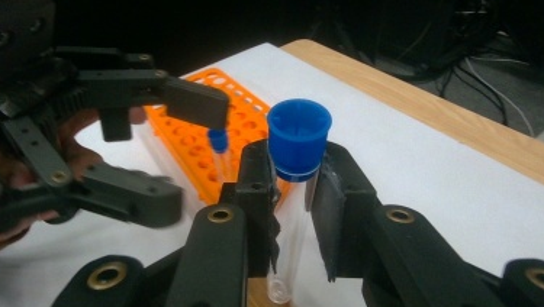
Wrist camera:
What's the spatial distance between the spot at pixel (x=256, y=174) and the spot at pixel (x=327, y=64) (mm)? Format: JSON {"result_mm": 545}
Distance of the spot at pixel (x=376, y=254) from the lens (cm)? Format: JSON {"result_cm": 6.9}
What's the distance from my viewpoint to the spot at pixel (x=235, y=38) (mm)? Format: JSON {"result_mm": 1289}
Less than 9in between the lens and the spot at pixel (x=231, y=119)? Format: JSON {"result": false}
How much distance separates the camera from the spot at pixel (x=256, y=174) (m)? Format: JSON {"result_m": 0.077}
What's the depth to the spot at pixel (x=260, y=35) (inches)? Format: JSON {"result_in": 54.4}
